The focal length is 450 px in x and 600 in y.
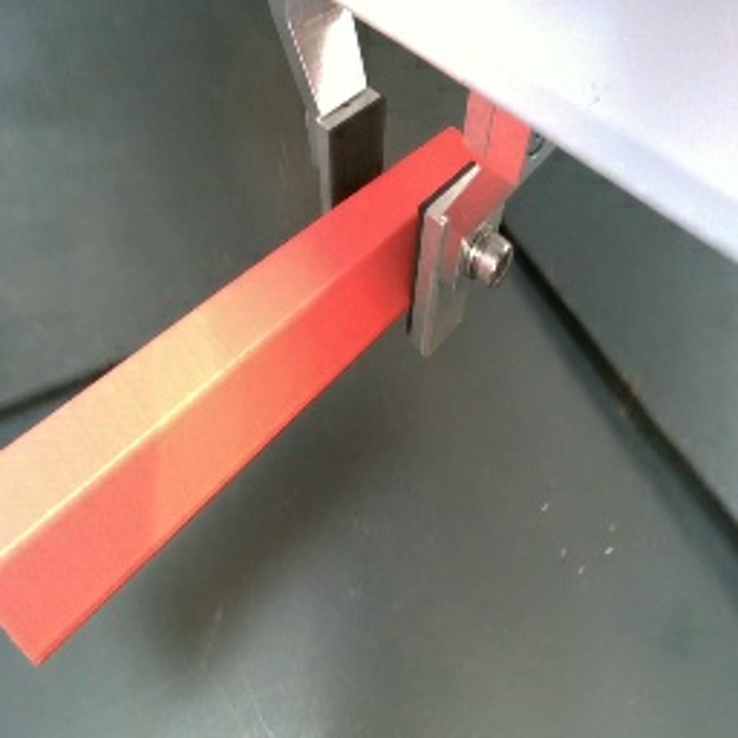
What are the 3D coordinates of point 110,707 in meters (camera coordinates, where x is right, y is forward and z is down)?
(-0.075, 0.135, 0.076)

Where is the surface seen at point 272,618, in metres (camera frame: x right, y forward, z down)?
(-0.029, 0.149, 0.061)

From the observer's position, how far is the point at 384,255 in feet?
0.433

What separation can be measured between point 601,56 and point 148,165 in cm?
17.0

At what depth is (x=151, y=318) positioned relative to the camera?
187mm

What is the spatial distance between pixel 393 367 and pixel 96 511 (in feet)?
0.424

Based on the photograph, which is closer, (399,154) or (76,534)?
(76,534)

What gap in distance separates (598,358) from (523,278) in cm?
4.9

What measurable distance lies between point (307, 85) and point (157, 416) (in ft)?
0.282

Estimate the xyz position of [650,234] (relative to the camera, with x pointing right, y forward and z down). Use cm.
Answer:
(12.3, 19.0, -4.4)

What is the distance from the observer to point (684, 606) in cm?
15.5

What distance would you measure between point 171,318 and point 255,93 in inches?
3.15

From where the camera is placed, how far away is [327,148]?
0.146 meters

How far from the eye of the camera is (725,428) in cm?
16.5

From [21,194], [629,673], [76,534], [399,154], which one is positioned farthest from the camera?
[399,154]

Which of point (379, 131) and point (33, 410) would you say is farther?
point (33, 410)

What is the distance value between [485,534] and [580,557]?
3.4cm

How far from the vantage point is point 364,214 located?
0.135m

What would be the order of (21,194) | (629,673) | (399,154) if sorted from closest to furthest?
1. (629,673)
2. (21,194)
3. (399,154)

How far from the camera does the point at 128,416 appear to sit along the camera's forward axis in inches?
3.86

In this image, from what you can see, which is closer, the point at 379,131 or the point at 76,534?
the point at 76,534

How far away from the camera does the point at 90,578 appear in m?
0.097

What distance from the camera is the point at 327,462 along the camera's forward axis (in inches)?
6.95
